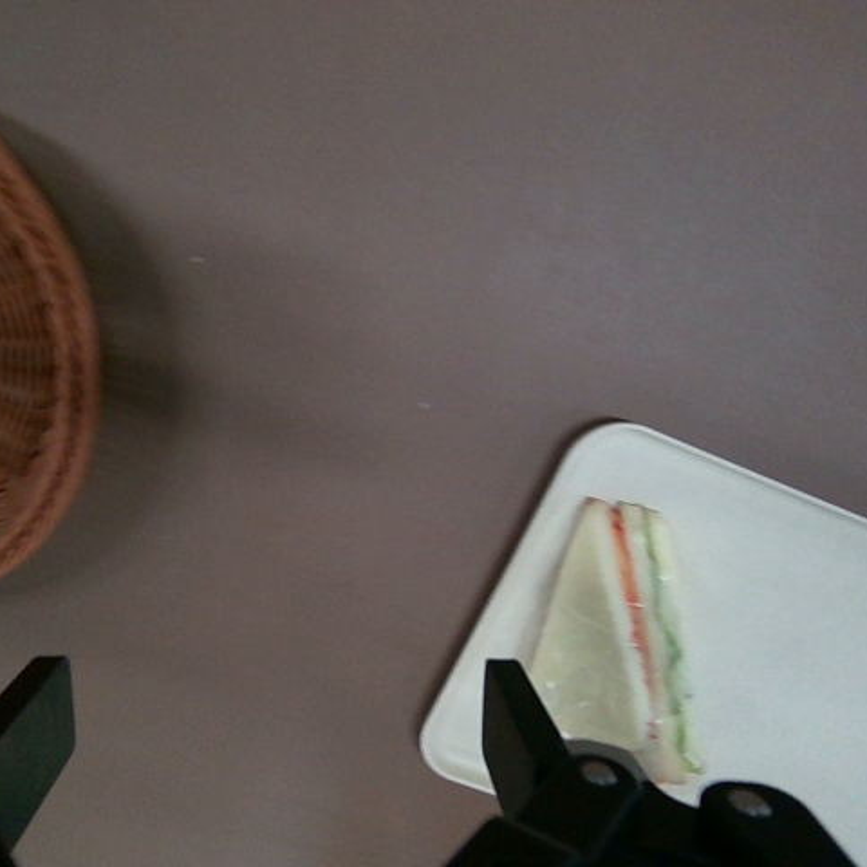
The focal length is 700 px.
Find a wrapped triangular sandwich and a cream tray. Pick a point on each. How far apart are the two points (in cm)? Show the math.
Wrapped triangular sandwich: at (618, 634), depth ≈ 40.3 cm
Cream tray: at (819, 577), depth ≈ 42.2 cm
Difference across the image ≈ 13.3 cm
Depth difference = 42.2 - 40.3 = 1.9 cm
Distance = √(difference across the image² + depth difference²) = √(13.3² + 1.9²) = 13.4 cm
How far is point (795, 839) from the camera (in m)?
0.09
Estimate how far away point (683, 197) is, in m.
0.37
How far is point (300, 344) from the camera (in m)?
0.40
